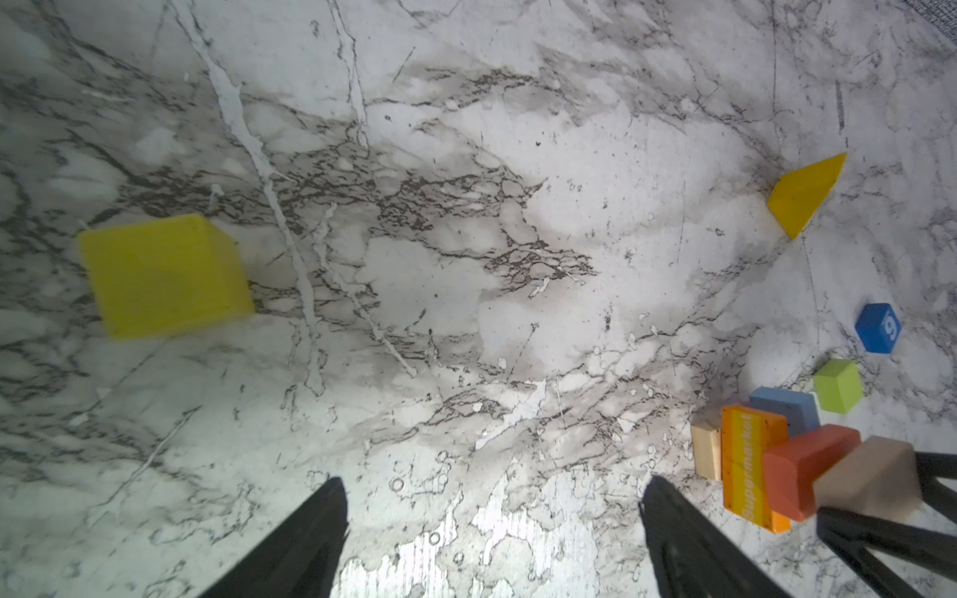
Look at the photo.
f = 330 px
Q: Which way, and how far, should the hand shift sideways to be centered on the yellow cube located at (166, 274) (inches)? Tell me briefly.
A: Something like 3.8 inches to the left.
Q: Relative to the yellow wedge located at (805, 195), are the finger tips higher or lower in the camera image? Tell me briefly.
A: The finger tips are lower in the camera image.
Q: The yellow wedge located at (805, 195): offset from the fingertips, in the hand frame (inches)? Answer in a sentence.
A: You'd move 8.8 inches to the right, 1.9 inches up and 7.1 inches forward.
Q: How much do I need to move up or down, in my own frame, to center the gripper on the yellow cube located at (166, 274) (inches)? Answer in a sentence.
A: It's 2.0 inches up.
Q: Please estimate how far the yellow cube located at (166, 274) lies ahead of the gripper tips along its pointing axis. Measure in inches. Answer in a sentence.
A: I'd say 1.3 inches.
